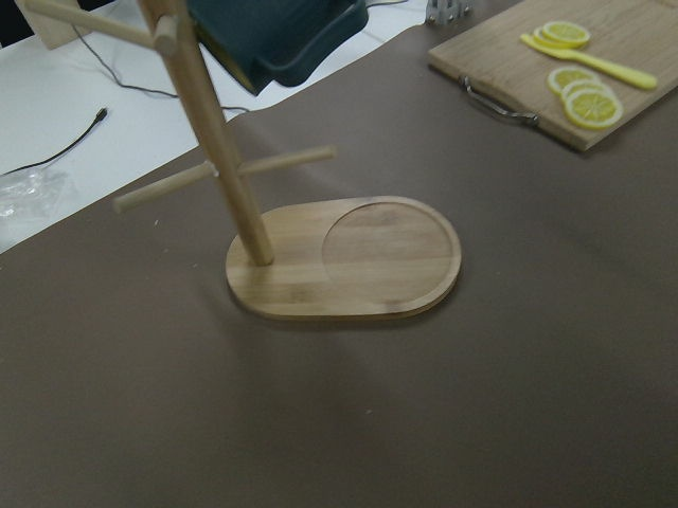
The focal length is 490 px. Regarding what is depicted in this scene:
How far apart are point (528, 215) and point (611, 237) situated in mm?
81

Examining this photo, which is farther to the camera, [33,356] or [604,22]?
[604,22]

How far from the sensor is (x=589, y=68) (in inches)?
25.50

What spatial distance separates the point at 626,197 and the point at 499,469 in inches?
12.96

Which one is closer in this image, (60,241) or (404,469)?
(404,469)

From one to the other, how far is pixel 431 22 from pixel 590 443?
25.62 inches

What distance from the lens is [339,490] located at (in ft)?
1.16

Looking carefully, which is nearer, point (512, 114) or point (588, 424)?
point (588, 424)

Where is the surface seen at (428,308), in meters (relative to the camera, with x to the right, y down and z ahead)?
(0.080, 0.047, 0.445)

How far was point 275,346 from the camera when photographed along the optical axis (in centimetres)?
42.7

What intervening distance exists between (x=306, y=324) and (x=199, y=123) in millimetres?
200

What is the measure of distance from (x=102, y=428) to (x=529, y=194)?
46.2cm

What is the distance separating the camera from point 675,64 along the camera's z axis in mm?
646

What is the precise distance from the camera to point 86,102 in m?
0.87

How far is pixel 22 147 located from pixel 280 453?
713 millimetres

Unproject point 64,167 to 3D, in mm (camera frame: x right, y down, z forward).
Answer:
(-425, -138, 758)

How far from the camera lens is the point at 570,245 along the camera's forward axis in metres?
0.48

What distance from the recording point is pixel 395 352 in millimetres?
419

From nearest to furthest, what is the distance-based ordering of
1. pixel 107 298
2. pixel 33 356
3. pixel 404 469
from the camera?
1. pixel 404 469
2. pixel 33 356
3. pixel 107 298

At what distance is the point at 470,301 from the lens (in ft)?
1.47

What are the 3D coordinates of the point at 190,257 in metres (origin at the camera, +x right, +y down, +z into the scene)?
(-0.150, 0.001, 0.496)

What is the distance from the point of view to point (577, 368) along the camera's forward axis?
402 millimetres

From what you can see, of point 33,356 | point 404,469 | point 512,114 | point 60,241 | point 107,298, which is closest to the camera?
point 404,469
